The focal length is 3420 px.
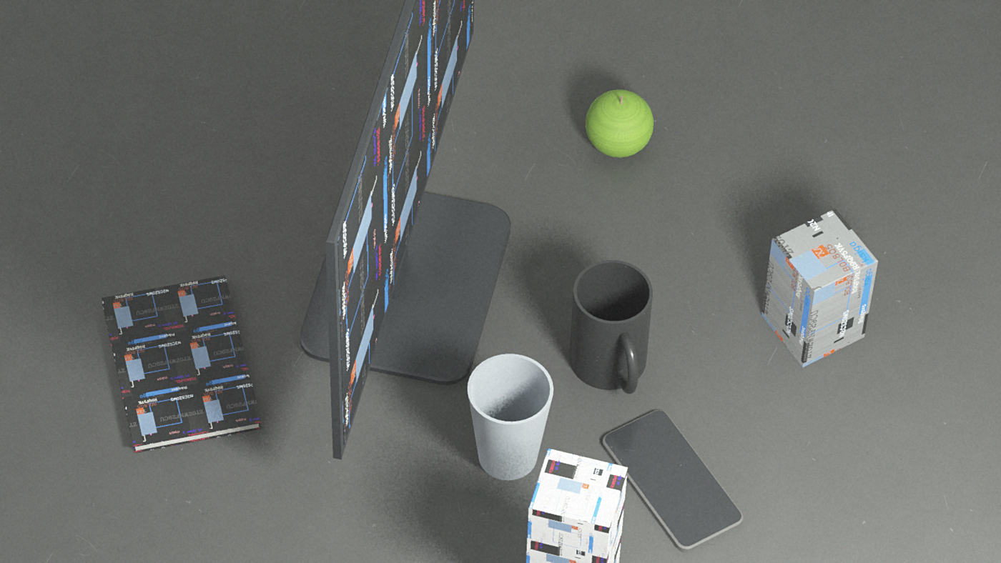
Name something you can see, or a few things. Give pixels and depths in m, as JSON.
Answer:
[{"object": "book", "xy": [181, 364], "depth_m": 3.280}, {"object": "phone", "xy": [673, 480], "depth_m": 3.215}]

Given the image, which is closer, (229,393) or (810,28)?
(229,393)

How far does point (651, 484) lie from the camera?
321.2cm

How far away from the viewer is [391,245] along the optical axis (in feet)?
10.431

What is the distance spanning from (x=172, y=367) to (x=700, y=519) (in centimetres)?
52.7

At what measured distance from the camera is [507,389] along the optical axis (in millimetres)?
3204

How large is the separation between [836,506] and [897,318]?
0.760 ft

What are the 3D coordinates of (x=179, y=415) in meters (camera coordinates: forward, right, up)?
(3.244, -0.305, -0.127)

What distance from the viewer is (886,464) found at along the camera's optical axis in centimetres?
324.0

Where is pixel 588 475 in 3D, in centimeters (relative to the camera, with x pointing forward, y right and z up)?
(300.4, 7.8, -17.0)

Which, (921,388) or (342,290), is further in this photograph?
(921,388)

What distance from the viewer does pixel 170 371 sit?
10.742 feet

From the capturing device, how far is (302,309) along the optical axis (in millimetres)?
3335

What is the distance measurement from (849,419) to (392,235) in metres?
0.477

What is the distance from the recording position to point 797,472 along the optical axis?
323.3 centimetres

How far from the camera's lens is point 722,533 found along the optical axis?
318.5 cm

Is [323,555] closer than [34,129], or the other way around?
[323,555]

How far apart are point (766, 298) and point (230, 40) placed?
0.639 meters
